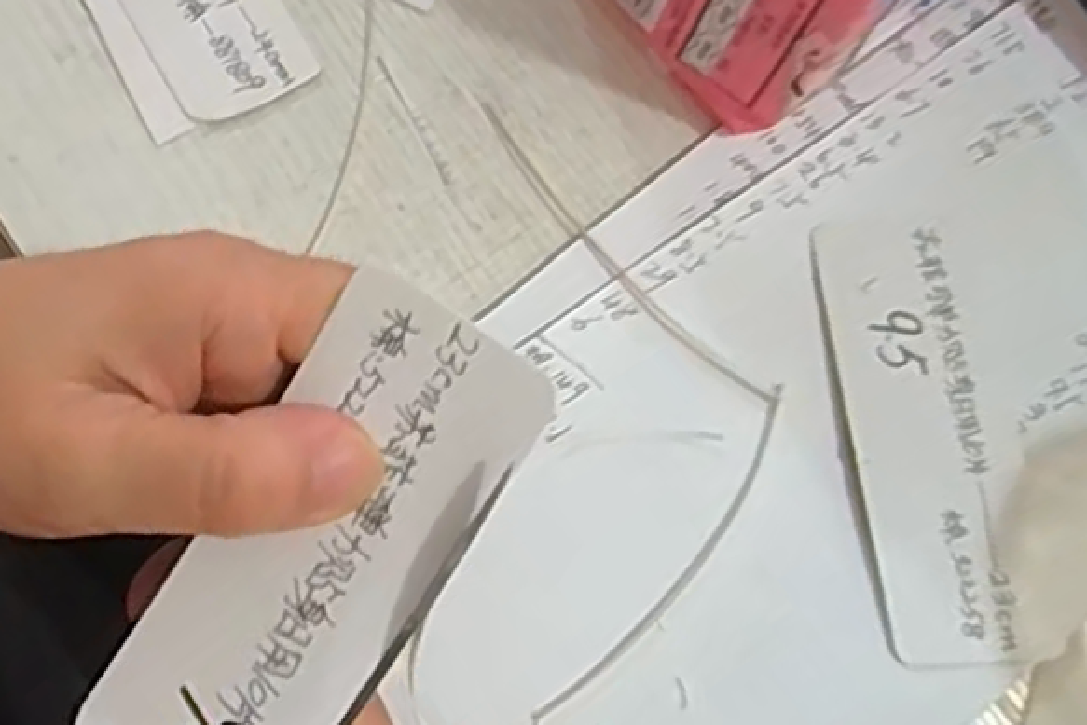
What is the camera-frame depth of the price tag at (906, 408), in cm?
28.3
